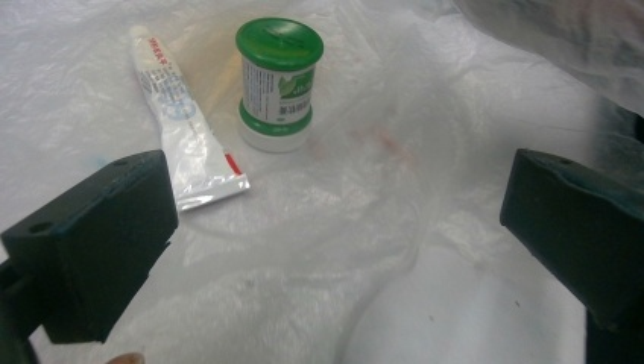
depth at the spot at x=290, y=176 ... 17.0 cm
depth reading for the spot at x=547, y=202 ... 7.4 cm
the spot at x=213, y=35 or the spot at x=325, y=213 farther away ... the spot at x=213, y=35
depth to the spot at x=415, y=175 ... 18.4 cm
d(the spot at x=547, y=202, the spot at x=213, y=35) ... 22.7 cm
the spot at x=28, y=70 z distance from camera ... 18.0 cm
